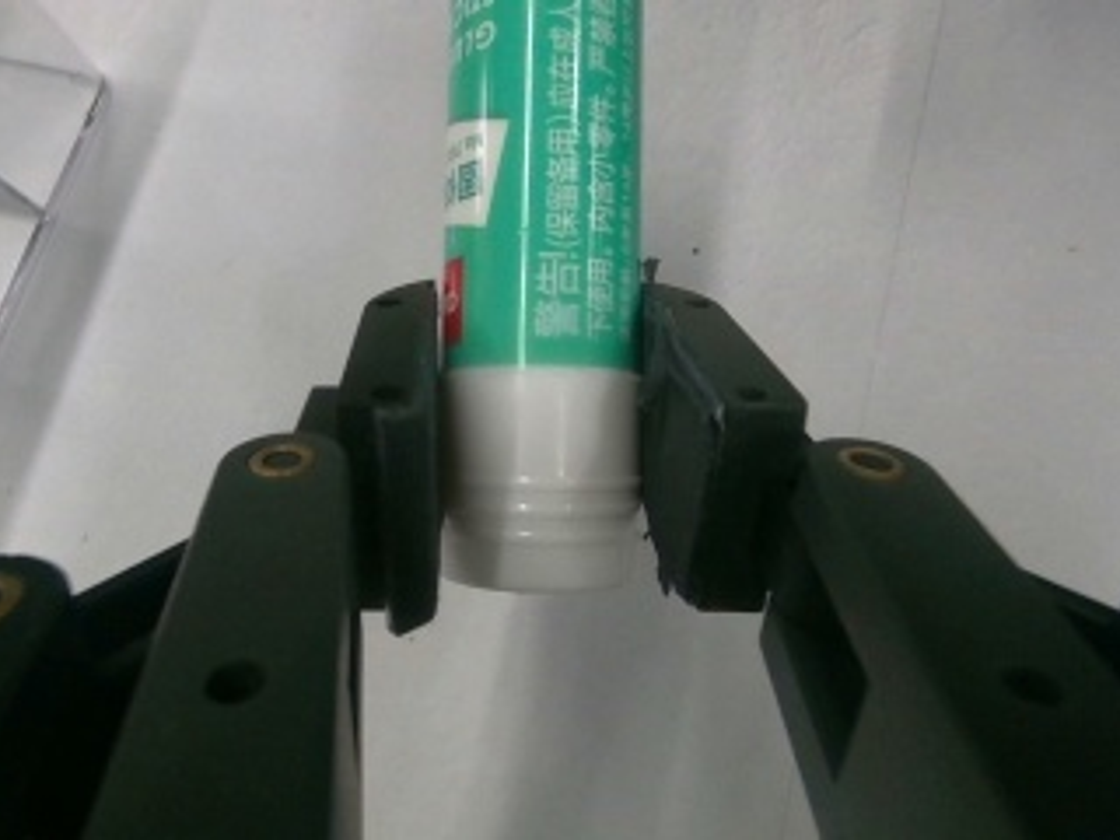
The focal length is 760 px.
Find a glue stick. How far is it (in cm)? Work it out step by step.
Location: (540, 106)
Edges: (446, 295), (638, 295)
Size in the image = 638 - 446 = 192 px
Physical size: about 2.3 cm
Distance from the camera = focal length * physical size / size in the image = 760 * 2.3 / 192 = 9.1 cm
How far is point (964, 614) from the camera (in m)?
0.06
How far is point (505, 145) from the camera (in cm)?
8.6
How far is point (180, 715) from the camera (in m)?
0.05
